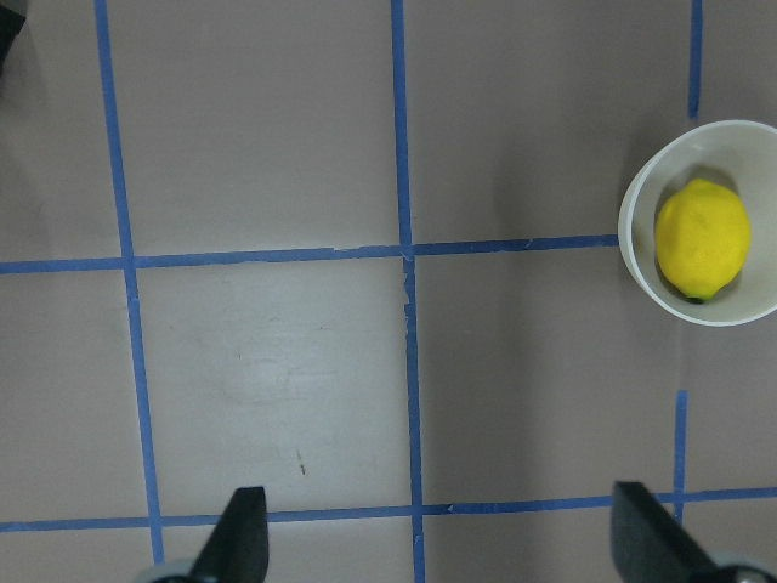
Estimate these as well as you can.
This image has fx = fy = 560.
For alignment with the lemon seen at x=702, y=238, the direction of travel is right.
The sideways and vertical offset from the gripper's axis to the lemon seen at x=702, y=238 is 0.22 m right and 0.07 m up.
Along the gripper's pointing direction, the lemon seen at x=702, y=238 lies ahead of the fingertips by 0.27 m.
